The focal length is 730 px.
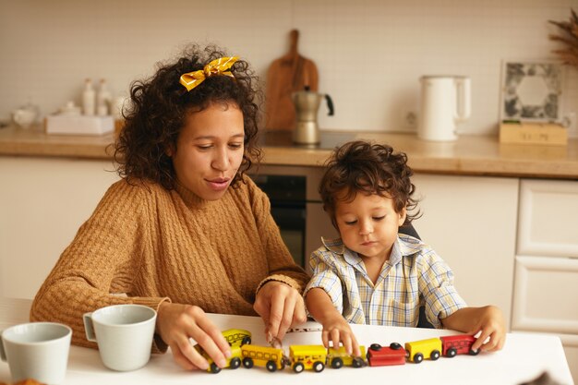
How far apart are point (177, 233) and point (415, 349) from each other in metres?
0.59

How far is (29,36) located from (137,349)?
255 cm

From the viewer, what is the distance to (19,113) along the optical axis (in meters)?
3.08

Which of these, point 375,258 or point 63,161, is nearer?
point 375,258

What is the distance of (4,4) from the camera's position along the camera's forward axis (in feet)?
10.6

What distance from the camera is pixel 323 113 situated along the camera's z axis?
3145mm

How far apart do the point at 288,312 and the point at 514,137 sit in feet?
6.26

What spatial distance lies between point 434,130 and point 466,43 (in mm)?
434

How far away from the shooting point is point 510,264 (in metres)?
2.56

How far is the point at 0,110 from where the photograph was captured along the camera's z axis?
129 inches

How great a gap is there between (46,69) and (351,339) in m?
2.57

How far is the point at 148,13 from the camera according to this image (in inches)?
124

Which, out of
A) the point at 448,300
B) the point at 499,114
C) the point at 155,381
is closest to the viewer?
the point at 155,381

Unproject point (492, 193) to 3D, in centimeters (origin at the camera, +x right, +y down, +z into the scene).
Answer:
(70, 0, 252)

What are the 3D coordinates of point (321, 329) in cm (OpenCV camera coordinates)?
(6, 23, 124)

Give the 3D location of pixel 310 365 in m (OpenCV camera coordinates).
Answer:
(0.03, 0.25, 1.07)

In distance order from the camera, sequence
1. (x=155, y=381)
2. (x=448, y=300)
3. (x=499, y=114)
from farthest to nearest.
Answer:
1. (x=499, y=114)
2. (x=448, y=300)
3. (x=155, y=381)

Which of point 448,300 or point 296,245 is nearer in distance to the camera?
point 448,300

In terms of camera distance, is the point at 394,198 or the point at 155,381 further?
the point at 394,198

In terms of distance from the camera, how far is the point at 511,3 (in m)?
2.98

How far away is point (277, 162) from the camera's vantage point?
2.56 m

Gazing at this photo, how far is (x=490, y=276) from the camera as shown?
2580mm

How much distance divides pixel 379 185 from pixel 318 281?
24 cm
